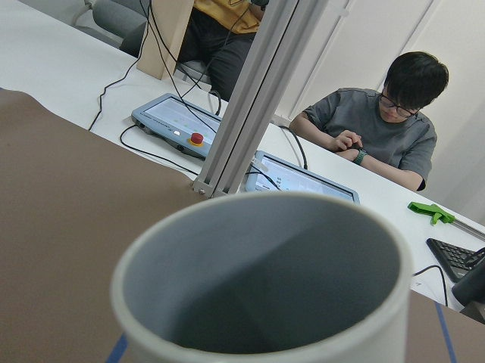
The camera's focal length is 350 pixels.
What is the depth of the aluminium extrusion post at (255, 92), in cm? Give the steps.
Physical size: about 6.1 cm
Edges: (236, 83), (278, 103)
Size in the image = sqrt((278 - 236)^2 + (103 - 83)^2) = 47 px
Distance = focal length * physical size / size in the image = 350 * 6.1 / 47 = 45.4 cm
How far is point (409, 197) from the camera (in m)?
1.157
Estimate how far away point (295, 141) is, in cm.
118.3
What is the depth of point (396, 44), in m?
2.099
